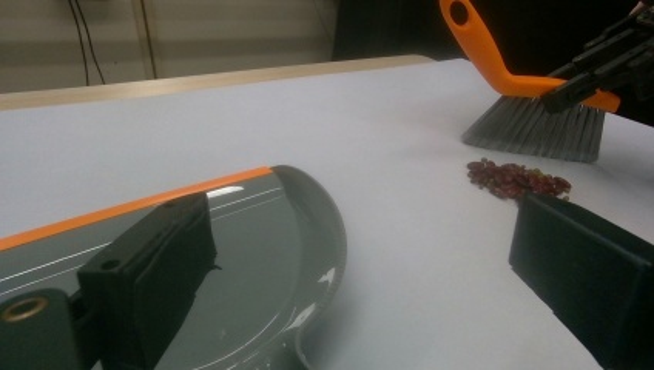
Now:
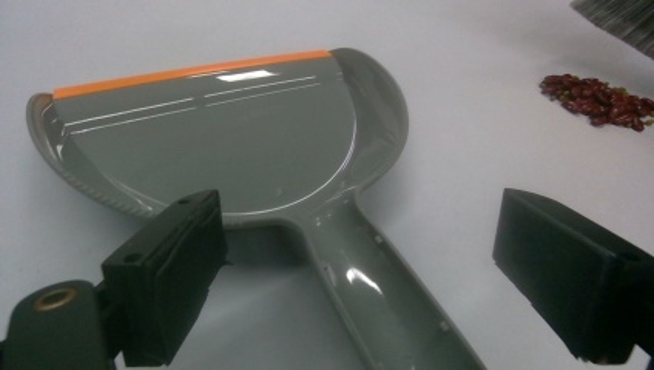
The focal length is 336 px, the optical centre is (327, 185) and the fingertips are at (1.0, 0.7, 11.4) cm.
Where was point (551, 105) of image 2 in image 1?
[481, 193]
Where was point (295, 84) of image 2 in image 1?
[246, 203]
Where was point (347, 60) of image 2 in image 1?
[287, 176]
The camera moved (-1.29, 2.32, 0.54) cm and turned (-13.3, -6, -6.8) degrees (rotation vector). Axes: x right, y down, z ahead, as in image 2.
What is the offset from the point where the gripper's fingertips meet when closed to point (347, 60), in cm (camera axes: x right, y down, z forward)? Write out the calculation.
Match in image 1: (287, 176)
Lens distortion: small
Corrected for the turn = (287, 176) rotated by (13.3, 6, 6.8) degrees = (328, 94)
Parallax in y = 94 - 60 = 34 px
Pixels from centre = 94 - 185 = -91 px
Depth = (focal length * move down - pixels from centre * move ahead) / parallax = (336 * 2.32 - (-91) * 0.54) / 34 = (779.52 - (-49.14)) / 34 = 828.66 / 34 = 24.4 cm
Right of the camera = (x - centre x) * depth / focal length = (347 - 327) * 24.4 / 336 = 1.5 cm
Down from the camera = (y - centre y) * depth / focal length = (60 - 185) * 24.4 / 336 = -9.1 cm
From the fingertips = (right, down, depth) - fingertips = (1.5, -9.1, 24.4) - (1.0, 0.7, 11.4) = (0.5, -9.8, 13.0) cm
Is that point where the fingertips would close? no
